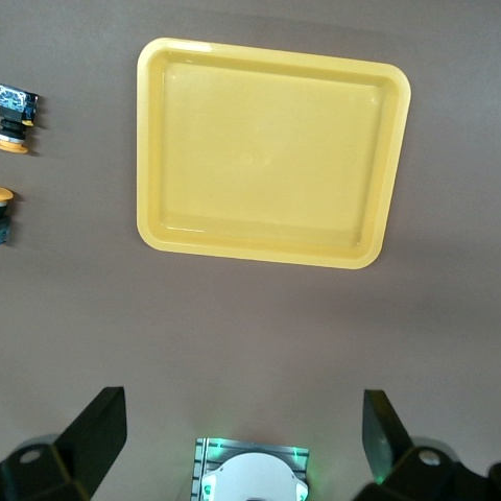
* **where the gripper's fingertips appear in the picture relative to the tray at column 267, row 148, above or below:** Below.
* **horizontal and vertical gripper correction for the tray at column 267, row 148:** Right by 3 millimetres, then up by 153 millimetres.
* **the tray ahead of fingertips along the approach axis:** 395 millimetres.
